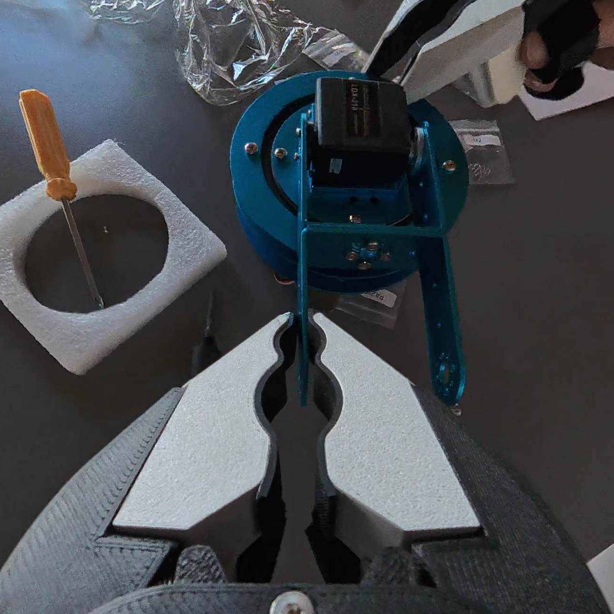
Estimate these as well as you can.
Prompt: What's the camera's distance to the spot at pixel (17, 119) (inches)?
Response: 11.4

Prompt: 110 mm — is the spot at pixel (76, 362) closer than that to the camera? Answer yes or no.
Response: no

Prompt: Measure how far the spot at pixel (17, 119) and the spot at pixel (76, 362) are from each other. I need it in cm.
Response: 19.8

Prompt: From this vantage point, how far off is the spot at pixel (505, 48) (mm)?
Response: 199

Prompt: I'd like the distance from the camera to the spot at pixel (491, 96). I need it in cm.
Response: 22.7

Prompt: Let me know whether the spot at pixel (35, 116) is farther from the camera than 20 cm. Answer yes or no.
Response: yes

